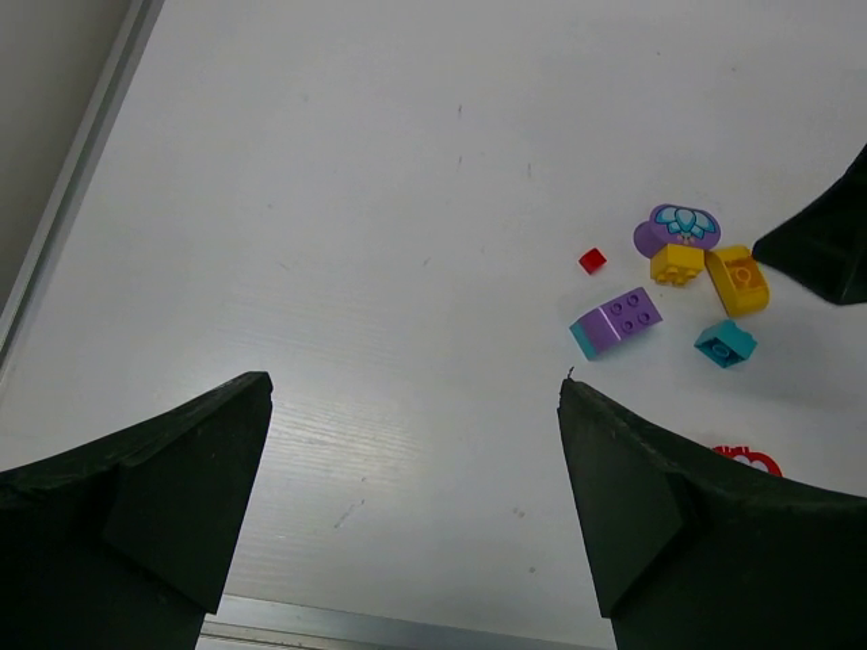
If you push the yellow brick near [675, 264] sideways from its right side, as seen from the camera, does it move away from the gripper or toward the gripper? Toward the gripper.
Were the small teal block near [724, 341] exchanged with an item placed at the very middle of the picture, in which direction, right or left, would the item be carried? Right.
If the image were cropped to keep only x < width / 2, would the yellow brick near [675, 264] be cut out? Yes.
